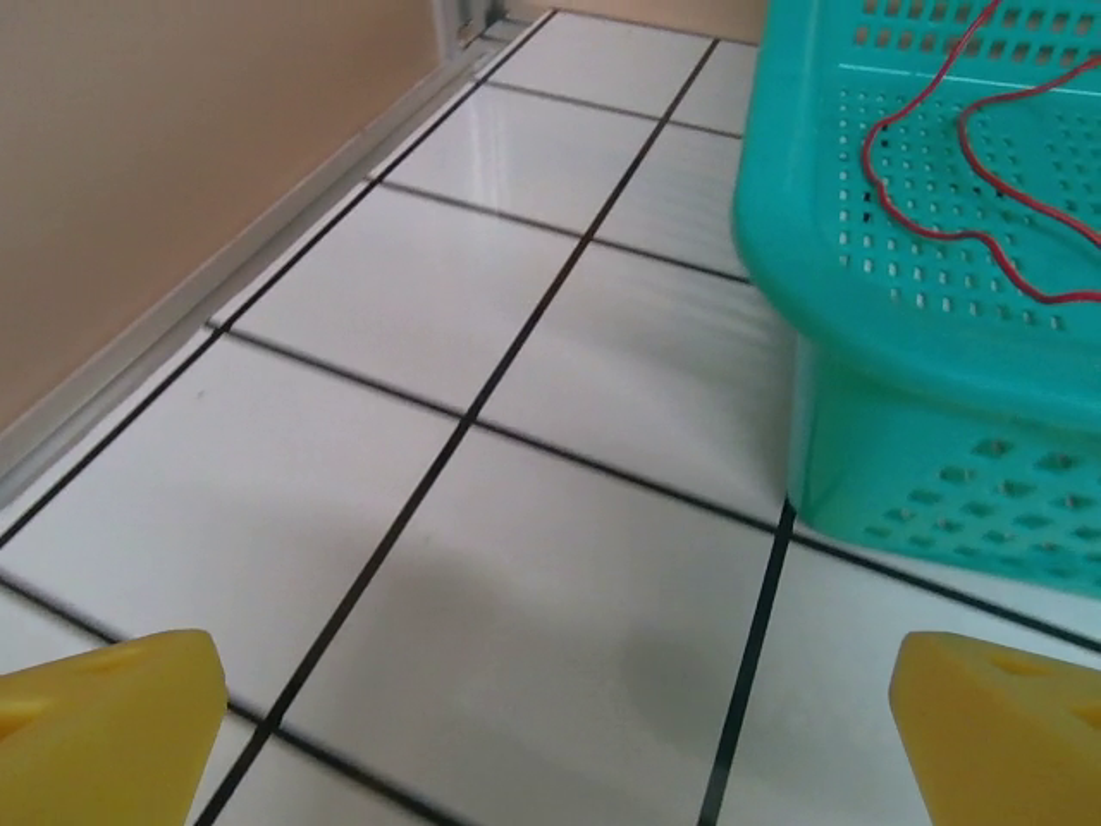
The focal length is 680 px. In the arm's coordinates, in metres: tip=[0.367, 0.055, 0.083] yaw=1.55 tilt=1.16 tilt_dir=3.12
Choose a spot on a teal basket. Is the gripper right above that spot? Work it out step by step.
Teal basket: pixel (947, 439)
Going straight down, the gripper lands at: (549, 787)
Offset right in the image: about 0.070 m
Offset up in the image: about 0.041 m
Image right, in the arm's axes = (cos(yaw), sin(yaw)) = (cos(1.55), sin(1.55)) = (0.021, 1.000)
Image up, in the arm's axes = (-sin(yaw), cos(yaw)) = (-1.000, 0.021)
Move = offset right * image right + offset up * image up = 0.070 * (0.021, 1.000) + 0.041 * (-1.000, 0.021) = (-0.040, 0.071) m
Goal = tip + move = (0.367, 0.055) + (-0.040, 0.071) = (0.327, 0.126) m
Length of the move = sqrt((-0.040)^2 + 0.071^2) = 0.081 m
Lined up (within 0.02 m)? 0.081 >= 0.02, so no
